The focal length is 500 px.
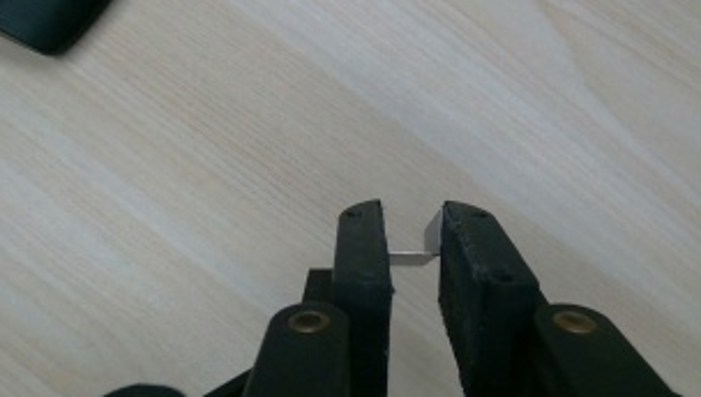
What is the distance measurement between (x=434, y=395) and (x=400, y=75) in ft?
0.369

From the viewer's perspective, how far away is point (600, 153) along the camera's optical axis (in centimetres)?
17.6

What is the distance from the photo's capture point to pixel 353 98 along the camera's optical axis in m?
0.180

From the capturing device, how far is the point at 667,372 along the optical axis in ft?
0.543

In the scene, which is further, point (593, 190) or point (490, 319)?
point (593, 190)

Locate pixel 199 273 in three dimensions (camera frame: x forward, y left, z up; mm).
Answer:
(173, 52, -26)

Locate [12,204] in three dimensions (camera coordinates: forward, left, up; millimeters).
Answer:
(178, 118, -2)

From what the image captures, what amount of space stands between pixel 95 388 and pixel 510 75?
0.592ft

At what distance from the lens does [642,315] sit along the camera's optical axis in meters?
0.168

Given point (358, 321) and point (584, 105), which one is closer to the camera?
point (358, 321)

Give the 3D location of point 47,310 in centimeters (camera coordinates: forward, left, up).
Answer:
(17.3, 10.3, -3.8)

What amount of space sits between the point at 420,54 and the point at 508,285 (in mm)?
127

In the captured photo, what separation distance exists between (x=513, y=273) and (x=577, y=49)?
137 millimetres

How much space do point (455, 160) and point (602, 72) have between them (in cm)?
6.4

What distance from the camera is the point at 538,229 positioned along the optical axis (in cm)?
17.3

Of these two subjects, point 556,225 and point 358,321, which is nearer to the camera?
point 358,321

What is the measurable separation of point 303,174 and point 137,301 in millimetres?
71

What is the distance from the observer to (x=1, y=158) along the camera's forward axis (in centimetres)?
18.0

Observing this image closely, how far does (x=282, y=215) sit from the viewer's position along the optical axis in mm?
175

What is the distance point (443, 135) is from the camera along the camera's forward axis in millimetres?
178

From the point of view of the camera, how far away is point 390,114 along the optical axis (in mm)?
179
